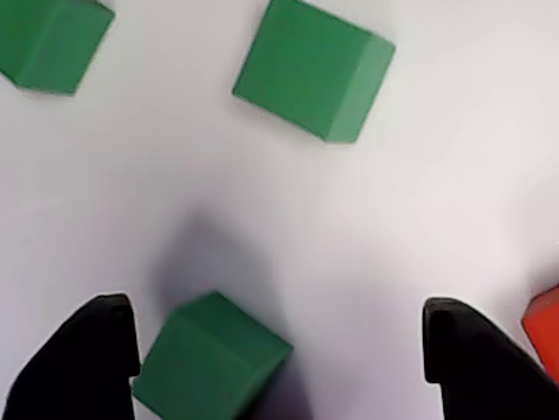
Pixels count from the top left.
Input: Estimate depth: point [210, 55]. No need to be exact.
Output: 18 centimetres.
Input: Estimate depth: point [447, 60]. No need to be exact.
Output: 16 centimetres.
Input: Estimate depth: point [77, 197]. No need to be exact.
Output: 19 centimetres.
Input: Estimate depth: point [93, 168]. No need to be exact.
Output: 19 centimetres.
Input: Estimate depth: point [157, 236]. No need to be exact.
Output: 19 centimetres.
